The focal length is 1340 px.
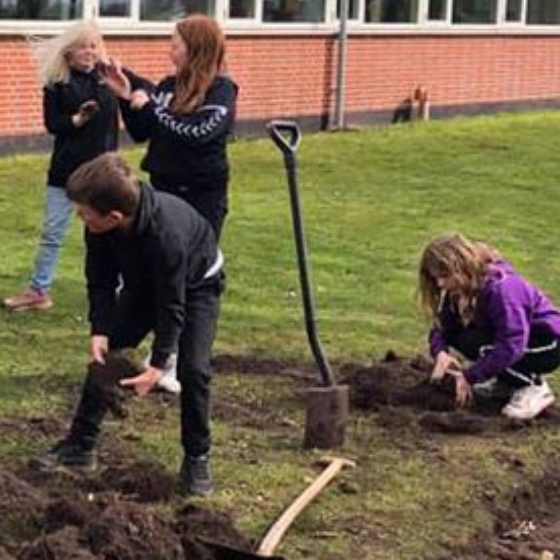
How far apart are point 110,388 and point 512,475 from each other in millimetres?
1805

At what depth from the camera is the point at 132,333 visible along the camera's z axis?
5.29 metres

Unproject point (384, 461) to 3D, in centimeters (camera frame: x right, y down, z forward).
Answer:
(45, 79, 584)

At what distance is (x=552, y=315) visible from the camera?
6599 millimetres

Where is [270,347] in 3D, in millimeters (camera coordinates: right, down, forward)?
(-52, 380, 7485)

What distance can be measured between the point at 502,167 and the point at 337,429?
415 inches

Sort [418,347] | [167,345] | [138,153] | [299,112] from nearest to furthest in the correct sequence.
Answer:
[167,345], [418,347], [138,153], [299,112]

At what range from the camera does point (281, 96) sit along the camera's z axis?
17.5 metres

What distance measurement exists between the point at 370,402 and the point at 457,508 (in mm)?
1281

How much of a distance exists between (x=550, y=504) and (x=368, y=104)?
14.0 m

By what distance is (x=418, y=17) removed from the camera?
65.6 ft

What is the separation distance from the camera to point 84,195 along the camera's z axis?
4.66m

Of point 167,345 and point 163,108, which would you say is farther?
point 163,108

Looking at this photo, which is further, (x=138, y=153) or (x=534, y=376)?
(x=138, y=153)

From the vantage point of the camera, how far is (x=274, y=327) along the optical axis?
7918mm

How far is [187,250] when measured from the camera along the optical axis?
5.06 meters

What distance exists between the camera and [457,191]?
545 inches

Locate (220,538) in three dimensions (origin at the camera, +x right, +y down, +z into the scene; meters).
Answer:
(-0.21, 0.92, 4.76)

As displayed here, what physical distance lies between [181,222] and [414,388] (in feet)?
6.84

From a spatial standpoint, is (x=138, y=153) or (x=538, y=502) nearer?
(x=538, y=502)

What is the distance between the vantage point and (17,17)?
14.3m

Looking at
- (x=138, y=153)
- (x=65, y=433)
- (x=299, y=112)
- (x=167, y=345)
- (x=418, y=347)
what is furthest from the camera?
(x=299, y=112)

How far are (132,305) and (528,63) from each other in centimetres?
1867
